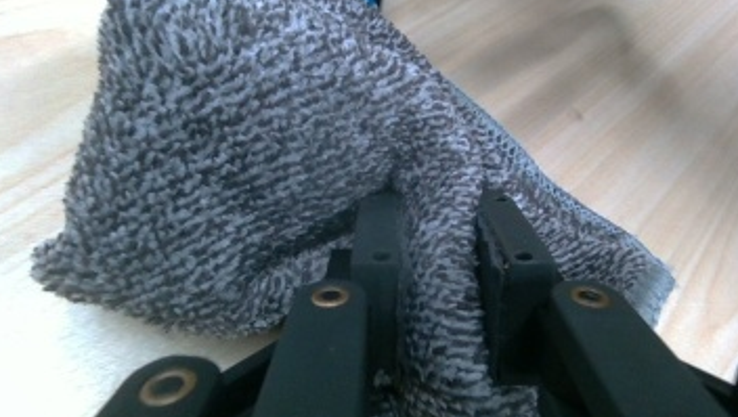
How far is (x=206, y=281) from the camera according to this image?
0.084 m

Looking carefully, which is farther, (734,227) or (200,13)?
(734,227)

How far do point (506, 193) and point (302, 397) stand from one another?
0.202 ft

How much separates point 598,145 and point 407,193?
10.5 cm

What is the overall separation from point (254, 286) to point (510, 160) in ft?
0.199

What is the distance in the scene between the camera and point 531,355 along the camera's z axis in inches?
2.85

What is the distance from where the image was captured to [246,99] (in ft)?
0.256

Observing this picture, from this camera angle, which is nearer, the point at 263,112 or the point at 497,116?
the point at 263,112

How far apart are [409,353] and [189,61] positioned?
0.201 feet

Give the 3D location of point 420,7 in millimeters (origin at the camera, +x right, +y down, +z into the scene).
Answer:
(19, -73, 163)

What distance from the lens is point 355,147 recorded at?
88mm

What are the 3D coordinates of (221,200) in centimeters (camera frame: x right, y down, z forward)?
(-2.6, -0.2, 8.2)

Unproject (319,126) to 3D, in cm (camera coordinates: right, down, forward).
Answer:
(-0.9, -1.5, 8.4)

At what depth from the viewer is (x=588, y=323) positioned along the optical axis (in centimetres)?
6.1

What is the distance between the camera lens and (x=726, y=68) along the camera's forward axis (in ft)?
0.660

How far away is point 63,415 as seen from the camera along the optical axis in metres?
0.095

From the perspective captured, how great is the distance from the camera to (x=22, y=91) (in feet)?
0.379

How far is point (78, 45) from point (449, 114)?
10.3 cm

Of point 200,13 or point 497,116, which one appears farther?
point 497,116

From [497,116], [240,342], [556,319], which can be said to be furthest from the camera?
[497,116]

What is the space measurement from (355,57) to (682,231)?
0.140 metres

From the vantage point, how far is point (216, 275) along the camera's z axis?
8.5cm

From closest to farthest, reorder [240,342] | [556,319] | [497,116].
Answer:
[556,319] < [240,342] < [497,116]
